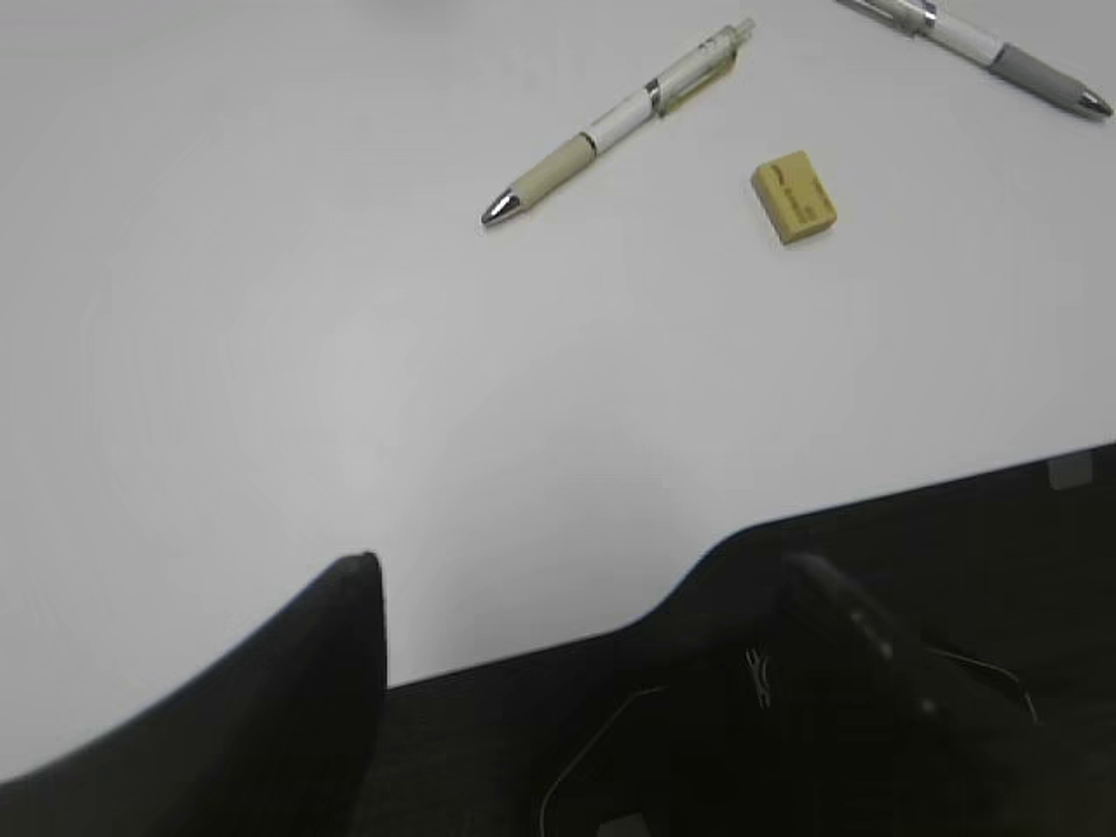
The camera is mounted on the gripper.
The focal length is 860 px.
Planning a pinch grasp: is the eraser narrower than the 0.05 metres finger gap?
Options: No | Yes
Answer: Yes
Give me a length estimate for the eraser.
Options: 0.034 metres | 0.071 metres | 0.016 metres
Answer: 0.034 metres
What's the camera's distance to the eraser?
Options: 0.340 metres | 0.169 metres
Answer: 0.340 metres
